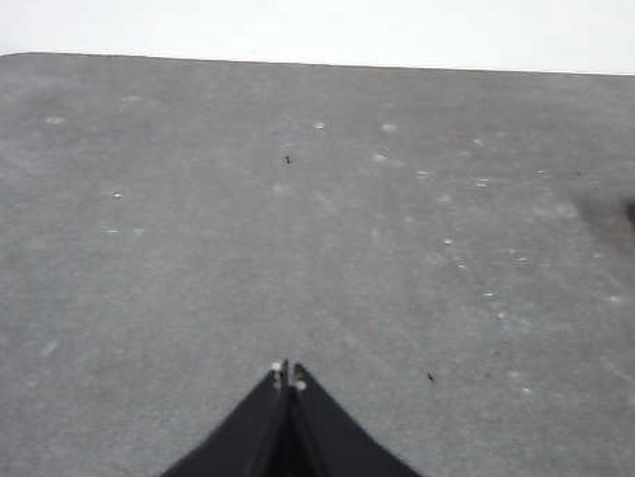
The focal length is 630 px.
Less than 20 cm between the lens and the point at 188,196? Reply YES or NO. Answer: NO
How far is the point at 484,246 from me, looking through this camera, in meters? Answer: Somewhere near 0.413 m.
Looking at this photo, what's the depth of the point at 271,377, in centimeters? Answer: About 12.3 cm.
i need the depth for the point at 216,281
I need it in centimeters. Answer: 35.8 cm.
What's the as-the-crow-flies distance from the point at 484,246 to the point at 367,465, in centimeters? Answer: About 34.1 cm.
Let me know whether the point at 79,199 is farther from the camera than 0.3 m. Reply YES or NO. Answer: YES
